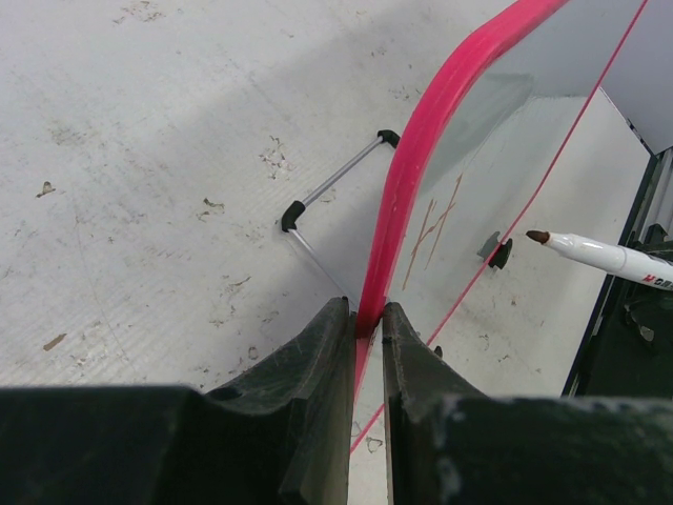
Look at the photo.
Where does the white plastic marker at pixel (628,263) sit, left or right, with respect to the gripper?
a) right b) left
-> a)
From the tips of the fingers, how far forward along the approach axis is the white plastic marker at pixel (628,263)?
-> 1.1 centimeters
